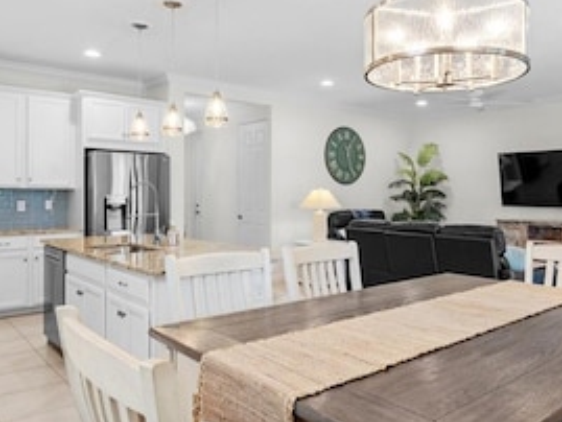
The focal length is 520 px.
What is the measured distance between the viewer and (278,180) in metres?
6.87

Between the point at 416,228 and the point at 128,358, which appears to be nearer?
the point at 128,358

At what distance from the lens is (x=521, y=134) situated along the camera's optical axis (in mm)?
7200

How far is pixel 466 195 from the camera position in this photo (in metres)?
7.87

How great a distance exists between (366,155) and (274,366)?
22.8ft

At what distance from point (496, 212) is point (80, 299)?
19.7 ft

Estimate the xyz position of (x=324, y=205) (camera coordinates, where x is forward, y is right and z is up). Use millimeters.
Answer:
(6654, 595, 76)

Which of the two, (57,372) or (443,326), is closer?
(443,326)

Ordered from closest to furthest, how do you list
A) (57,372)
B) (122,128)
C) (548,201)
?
(57,372), (122,128), (548,201)

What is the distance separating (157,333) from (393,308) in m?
0.82

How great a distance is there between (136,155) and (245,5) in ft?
7.90

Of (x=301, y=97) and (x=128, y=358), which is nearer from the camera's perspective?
(x=128, y=358)

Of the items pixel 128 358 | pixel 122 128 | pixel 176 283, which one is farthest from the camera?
pixel 122 128

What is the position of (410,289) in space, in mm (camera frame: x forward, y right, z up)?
(2231, 571, -336)

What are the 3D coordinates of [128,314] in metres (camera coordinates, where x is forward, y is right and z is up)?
(2.93, -0.82, -0.56)

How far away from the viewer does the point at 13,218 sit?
5.53 m

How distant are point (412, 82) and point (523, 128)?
612 cm

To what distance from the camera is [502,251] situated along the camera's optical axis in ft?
12.9

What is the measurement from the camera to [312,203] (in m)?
6.70

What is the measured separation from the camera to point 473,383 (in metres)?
1.18

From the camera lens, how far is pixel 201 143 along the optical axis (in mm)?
8238

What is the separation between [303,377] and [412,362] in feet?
1.02

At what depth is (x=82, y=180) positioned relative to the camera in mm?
5433
